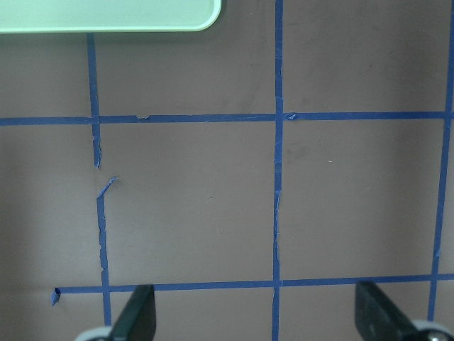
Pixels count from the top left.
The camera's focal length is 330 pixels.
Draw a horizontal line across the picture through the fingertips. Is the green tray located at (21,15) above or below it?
above
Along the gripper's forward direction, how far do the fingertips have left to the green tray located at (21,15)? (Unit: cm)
about 26.9 centimeters
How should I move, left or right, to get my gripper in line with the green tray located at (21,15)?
left
